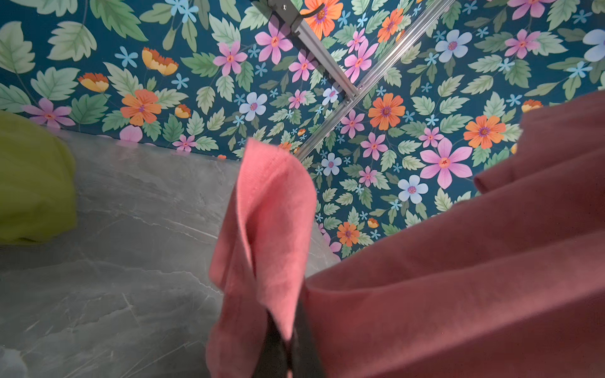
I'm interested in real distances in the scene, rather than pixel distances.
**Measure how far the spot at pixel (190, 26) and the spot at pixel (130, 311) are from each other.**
Approximately 0.447 m

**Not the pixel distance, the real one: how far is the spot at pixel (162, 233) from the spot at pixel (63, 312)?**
Approximately 0.157 m

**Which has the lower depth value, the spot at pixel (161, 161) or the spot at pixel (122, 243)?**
The spot at pixel (122, 243)

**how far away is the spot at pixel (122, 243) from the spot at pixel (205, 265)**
Approximately 0.138 m

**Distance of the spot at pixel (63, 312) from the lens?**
Approximately 0.251 m

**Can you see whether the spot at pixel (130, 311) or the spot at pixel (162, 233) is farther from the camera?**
The spot at pixel (162, 233)

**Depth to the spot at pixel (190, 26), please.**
Approximately 0.383 m

